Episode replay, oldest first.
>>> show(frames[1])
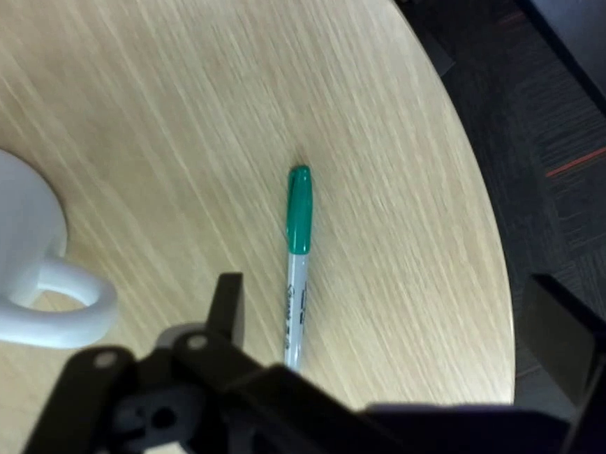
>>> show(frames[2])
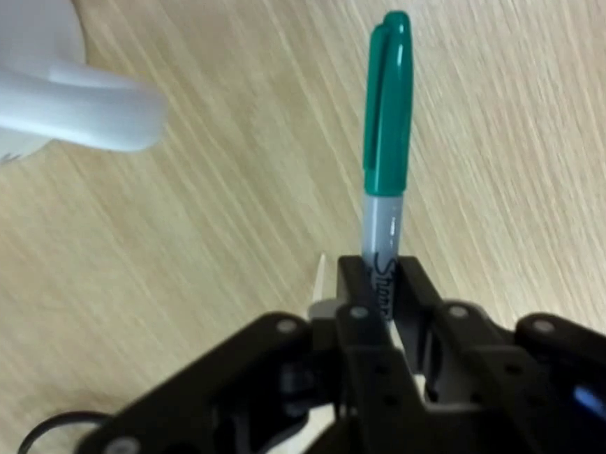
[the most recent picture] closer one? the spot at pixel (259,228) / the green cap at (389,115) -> the green cap at (389,115)
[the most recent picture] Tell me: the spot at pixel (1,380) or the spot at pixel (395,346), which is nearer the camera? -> the spot at pixel (395,346)
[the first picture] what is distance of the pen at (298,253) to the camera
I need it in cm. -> 30.5 cm
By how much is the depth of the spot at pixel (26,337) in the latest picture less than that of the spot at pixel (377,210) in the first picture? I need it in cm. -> 5.0 cm
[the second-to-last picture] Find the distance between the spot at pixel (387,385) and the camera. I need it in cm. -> 34.8 cm
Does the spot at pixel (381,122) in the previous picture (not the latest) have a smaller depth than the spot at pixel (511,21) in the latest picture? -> no
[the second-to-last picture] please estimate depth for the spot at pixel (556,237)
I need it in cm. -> 115.8 cm
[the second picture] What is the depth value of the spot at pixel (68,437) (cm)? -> 28.2 cm
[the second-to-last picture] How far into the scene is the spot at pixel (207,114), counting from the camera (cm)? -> 28.4 cm
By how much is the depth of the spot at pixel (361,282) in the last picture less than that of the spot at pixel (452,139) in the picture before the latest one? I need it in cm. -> 15.2 cm
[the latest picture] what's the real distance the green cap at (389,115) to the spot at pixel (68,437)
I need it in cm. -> 25.4 cm
